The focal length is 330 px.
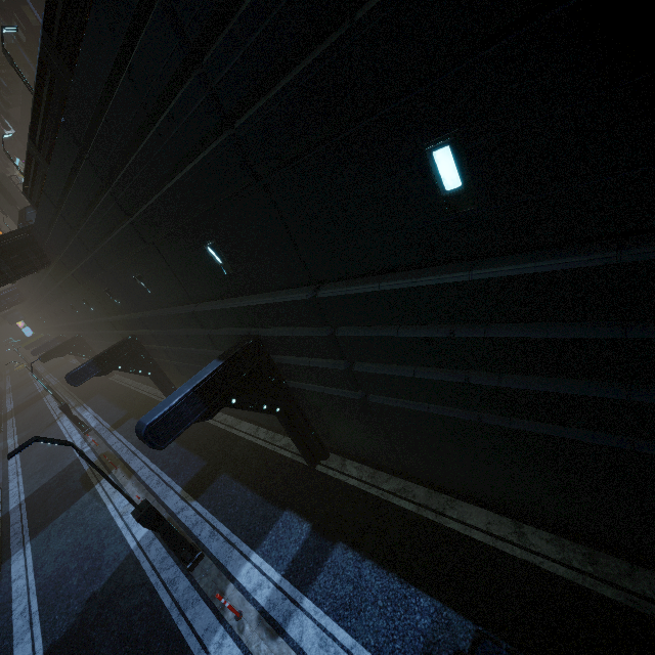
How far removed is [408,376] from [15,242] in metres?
22.5

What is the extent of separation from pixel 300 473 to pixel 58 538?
11.1 meters

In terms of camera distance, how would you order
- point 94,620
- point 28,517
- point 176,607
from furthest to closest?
point 28,517, point 94,620, point 176,607

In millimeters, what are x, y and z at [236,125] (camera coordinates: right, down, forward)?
(-1463, -3264, 5289)

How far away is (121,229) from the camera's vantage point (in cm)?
1052

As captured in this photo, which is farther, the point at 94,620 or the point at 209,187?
the point at 94,620

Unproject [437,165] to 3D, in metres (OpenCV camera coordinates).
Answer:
(1.31, -1.94, 3.91)

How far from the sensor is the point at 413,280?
5039mm

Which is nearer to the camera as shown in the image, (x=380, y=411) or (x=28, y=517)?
(x=380, y=411)

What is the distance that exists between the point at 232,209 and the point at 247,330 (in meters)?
3.74

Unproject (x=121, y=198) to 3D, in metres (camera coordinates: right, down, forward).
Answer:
(-5.80, -3.64, 9.21)

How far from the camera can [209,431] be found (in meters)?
15.6

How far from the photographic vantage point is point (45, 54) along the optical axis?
8109mm

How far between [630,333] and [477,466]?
4411 mm

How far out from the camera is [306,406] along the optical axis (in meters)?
10.4

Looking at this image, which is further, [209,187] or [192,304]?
[192,304]

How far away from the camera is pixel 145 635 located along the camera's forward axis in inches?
329

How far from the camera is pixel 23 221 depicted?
70.3ft

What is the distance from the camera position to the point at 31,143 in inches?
472

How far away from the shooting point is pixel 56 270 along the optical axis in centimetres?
2022

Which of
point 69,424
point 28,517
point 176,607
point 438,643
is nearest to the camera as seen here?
point 438,643

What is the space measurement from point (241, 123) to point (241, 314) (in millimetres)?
4865

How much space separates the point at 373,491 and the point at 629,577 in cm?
525
